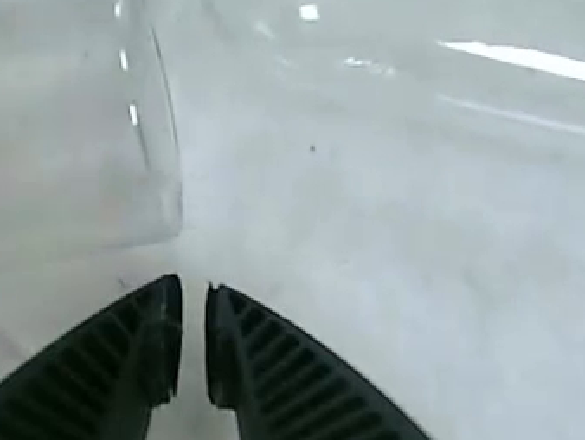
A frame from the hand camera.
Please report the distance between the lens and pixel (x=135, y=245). About 14 cm.
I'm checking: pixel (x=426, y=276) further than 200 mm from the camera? no
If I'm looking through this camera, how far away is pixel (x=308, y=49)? Roughly 14 cm.
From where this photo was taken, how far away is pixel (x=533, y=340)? Its depth is about 14 cm.
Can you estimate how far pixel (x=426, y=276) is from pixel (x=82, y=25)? Estimated: 8 cm.
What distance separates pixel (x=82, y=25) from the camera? It's about 14 cm away.
